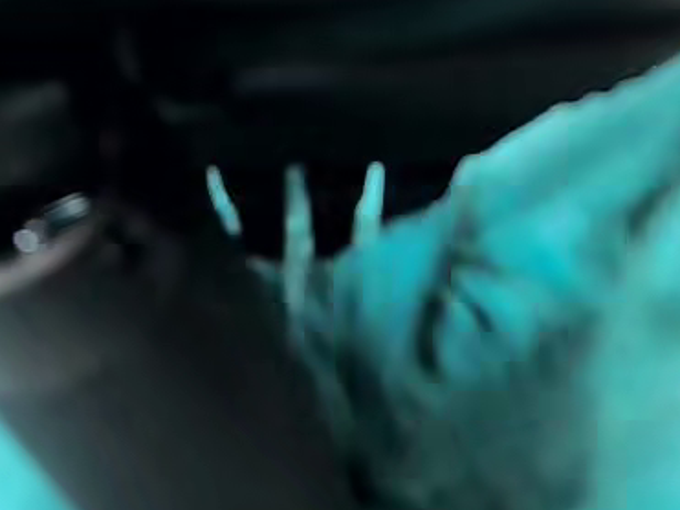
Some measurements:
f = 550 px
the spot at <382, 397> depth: 0.135 m
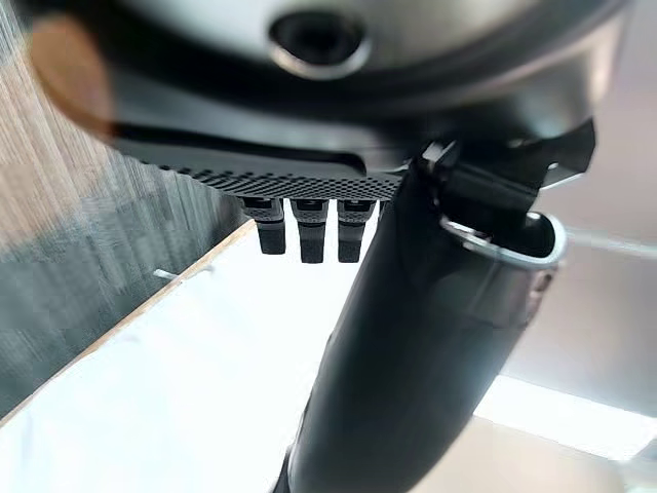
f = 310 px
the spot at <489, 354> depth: 0.063 m
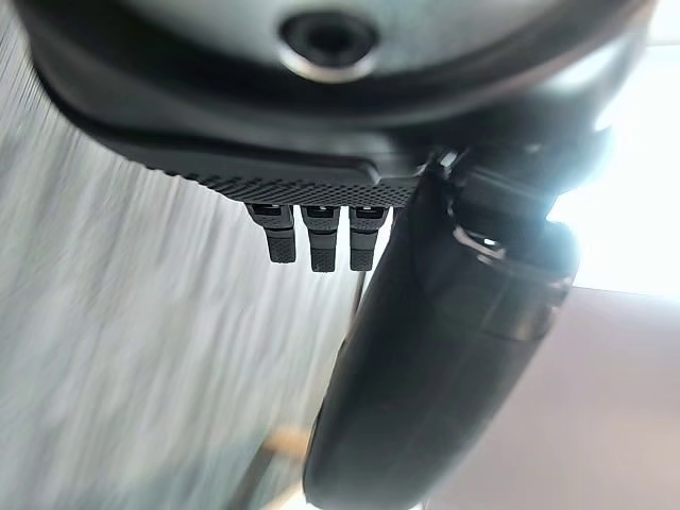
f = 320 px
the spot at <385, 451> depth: 0.072 m
